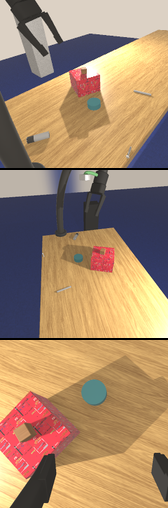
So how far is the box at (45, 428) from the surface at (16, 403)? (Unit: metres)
0.151
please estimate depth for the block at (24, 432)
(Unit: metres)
0.326
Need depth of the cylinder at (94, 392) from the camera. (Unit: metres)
0.397
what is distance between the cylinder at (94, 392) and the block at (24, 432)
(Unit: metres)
0.165
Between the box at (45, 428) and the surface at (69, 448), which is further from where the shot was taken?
surface at (69, 448)
